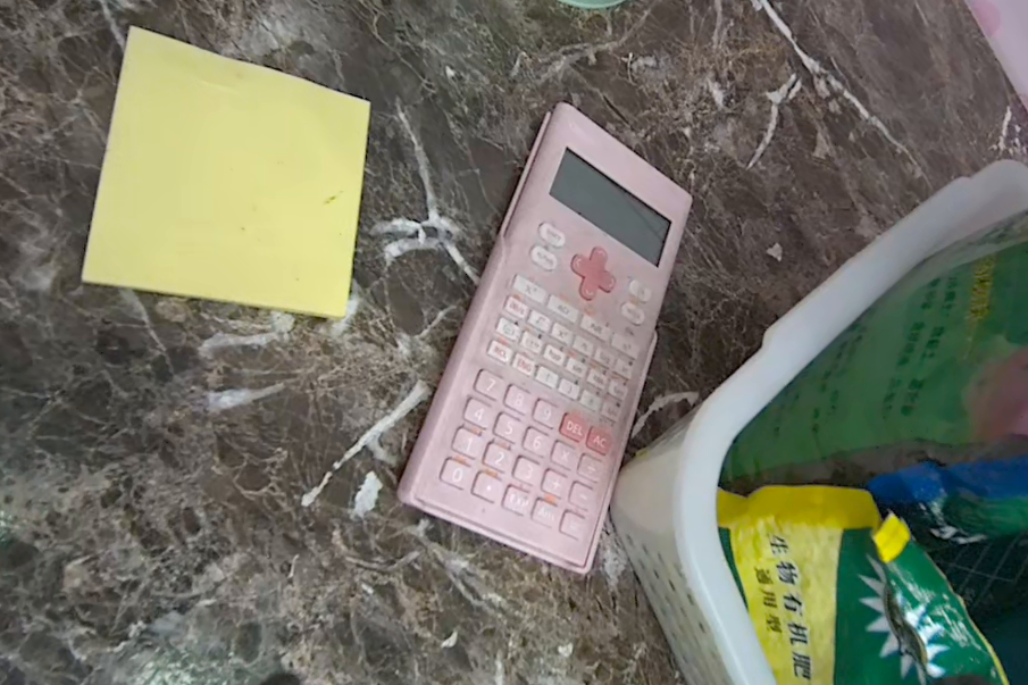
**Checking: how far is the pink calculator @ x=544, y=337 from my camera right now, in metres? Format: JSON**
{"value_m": 0.295}

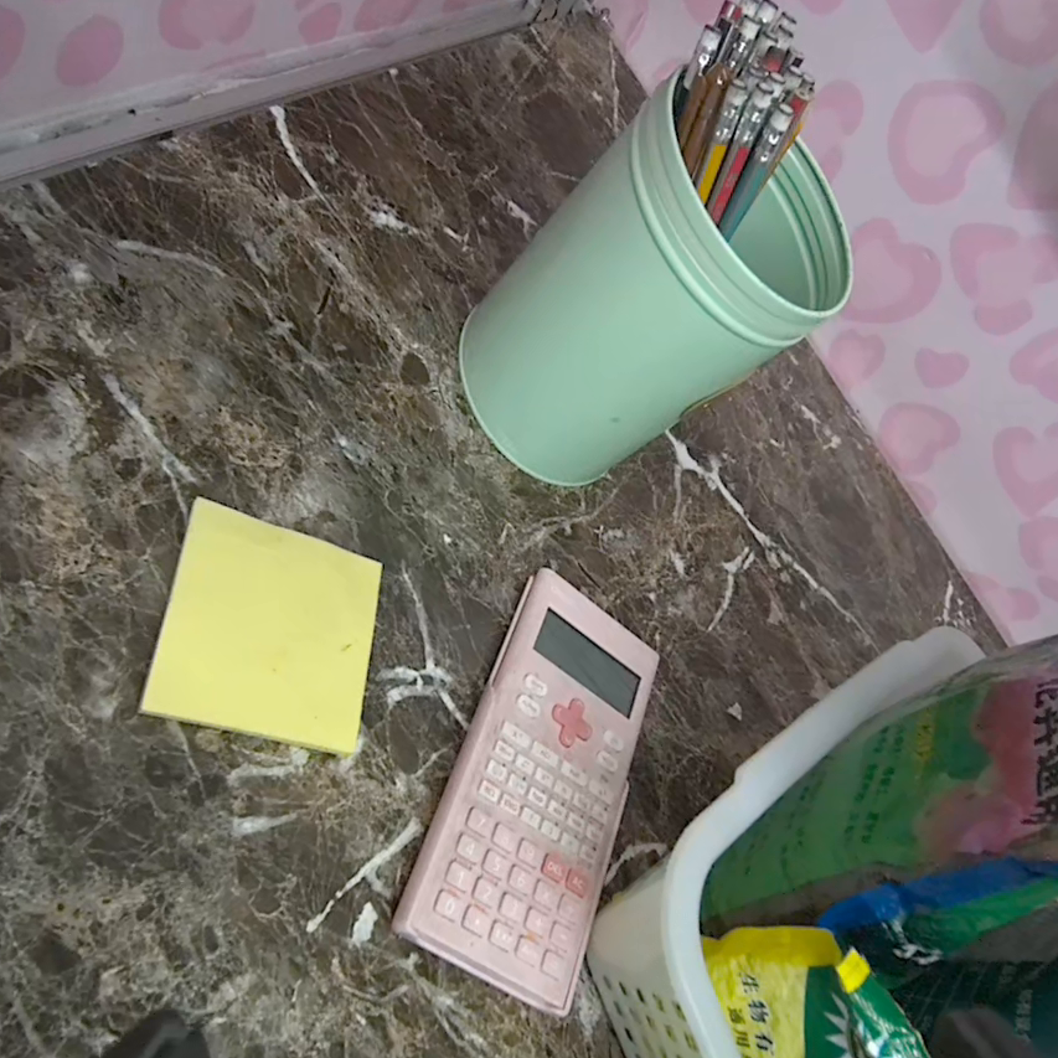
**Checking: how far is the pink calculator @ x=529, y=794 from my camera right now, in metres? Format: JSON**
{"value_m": 0.345}

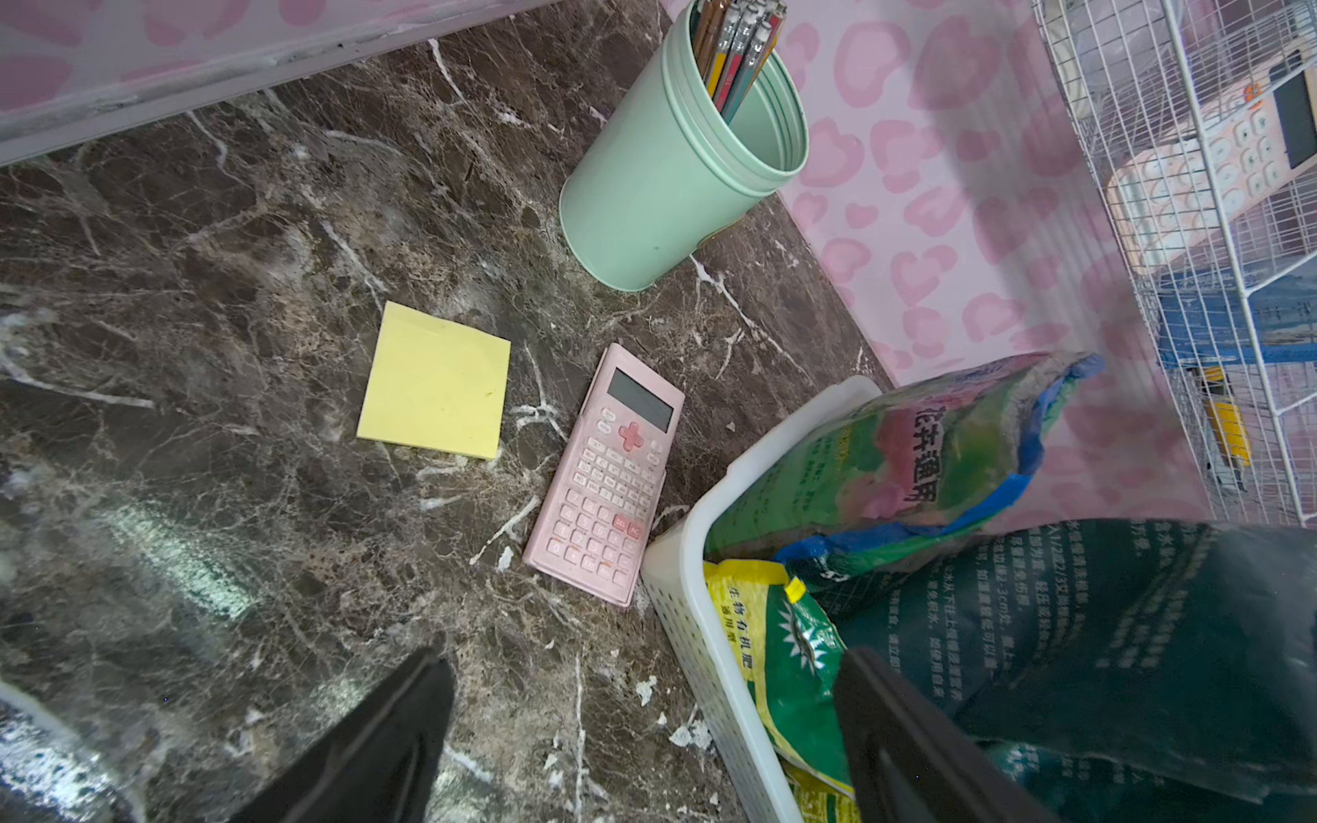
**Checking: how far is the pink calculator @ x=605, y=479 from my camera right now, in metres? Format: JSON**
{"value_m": 0.319}

